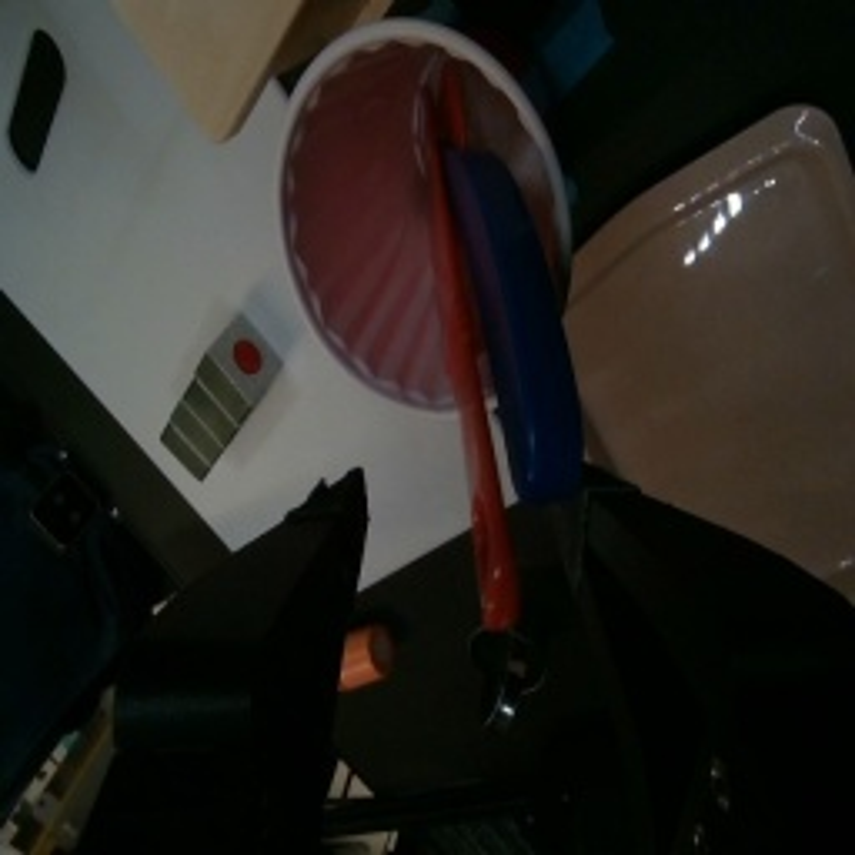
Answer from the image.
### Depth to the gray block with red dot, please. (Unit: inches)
12.2 inches.

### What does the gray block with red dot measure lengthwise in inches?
3.5 inches.

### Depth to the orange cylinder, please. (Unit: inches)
16.3 inches.

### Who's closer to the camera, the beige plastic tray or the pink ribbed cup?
The pink ribbed cup.

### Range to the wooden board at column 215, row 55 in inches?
5.9 inches.

